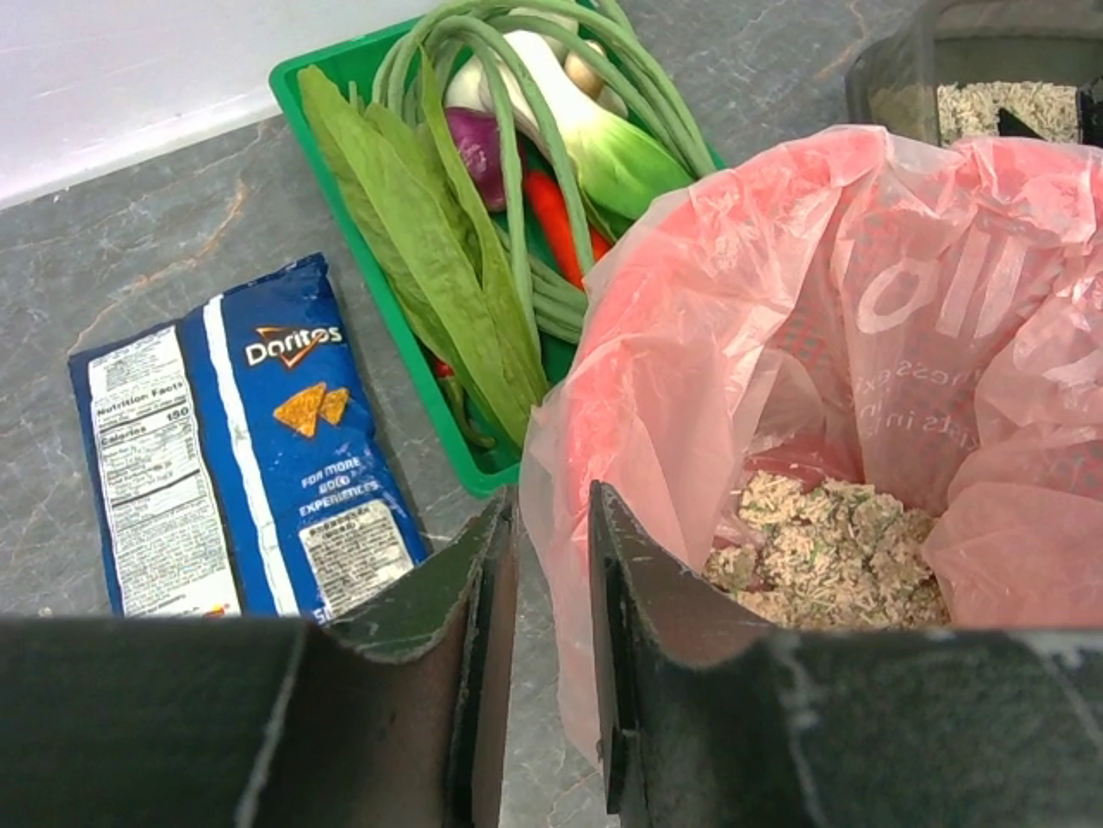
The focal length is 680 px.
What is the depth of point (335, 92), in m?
0.38
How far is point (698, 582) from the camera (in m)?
0.09
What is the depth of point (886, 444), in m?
0.36
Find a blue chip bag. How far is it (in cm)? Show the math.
Pixel: (250, 499)
Edge pixels: (99, 514), (373, 419)
Size in pixels = √((373 - 99)² + (514 - 419)²) = 290 px
Actual size ≈ 16.7 cm
Distance from the camera = focal length · actual size / size in pixels = 680 · 16.7 / 290 = 39.2 cm
